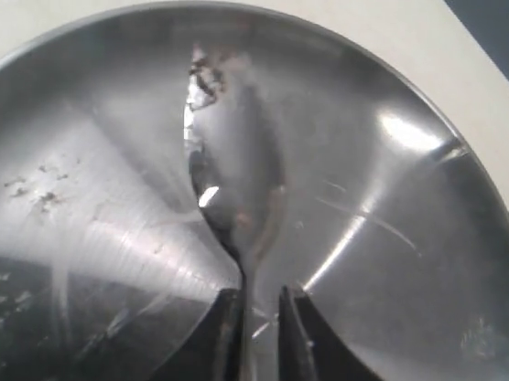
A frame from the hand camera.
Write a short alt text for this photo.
A metal spoon lies in a shiny, round metal dish, with dark gripper fingers at the bottom edge.
Quick one: lateral offset from the jaws to the silver spoon seen at (236, 178) in centimetres? A rough figure will do. Spell it out.
Left one centimetre.
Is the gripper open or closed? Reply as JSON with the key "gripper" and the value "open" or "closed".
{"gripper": "open"}
In the direction the gripper is pointing, how far off is the silver spoon seen at (236, 178) in centimetres? A rough figure will do. Spell it out.
Seven centimetres.
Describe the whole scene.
A metal spoon rests in a round, shiny metal dish that has some dark smudges and bright reflections on it. The dish sits on a pale surface, with a dark area in the top right corner. Two dark gripper fingers reach in from the bottom edge, near the spoon's handle.
